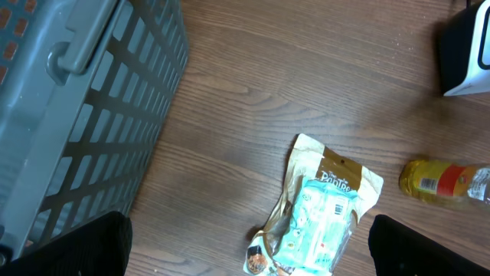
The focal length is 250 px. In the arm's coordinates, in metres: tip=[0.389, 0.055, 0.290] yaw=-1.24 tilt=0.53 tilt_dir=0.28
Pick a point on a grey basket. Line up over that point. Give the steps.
Grey basket: at (76, 100)
Going straight down, the gripper lands at: (239, 173)
Error right in the image ≈ -0.094 m
Error up in the image ≈ 0.058 m
Image right, in the arm's axes = (cos(yaw), sin(yaw)) = (cos(-1.24), sin(-1.24)) = (0.325, -0.946)
Image up, in the arm's axes = (-sin(yaw), cos(yaw)) = (0.946, 0.325)
Move = error right × image right + error up × image up = -0.094 × (0.325, -0.946) + 0.058 × (0.946, 0.325) = (0.024, 0.108) m
New position = tip + move = (0.389, 0.055) + (0.024, 0.108) = (0.413, 0.163) m
Distance to move = √(0.024² + 0.108²) = 0.111 m
Lined up to begin with (within 0.02 m)? 0.111 ≥ 0.02, so no
